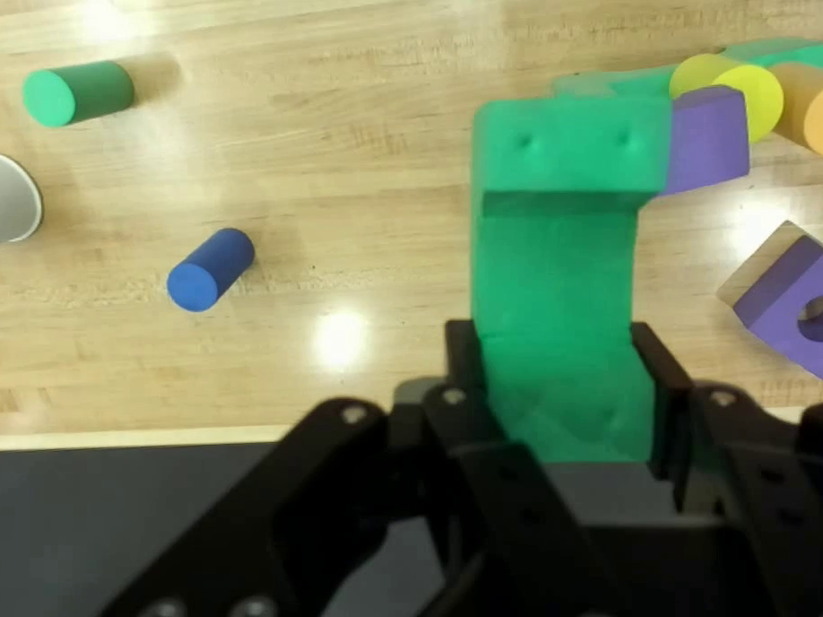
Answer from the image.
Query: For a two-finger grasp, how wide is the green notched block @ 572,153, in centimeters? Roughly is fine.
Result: Approximately 4 centimeters.
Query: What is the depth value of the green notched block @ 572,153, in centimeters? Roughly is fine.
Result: Approximately 13 centimeters.
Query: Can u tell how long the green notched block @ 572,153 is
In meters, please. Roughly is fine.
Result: Approximately 0.08 meters.
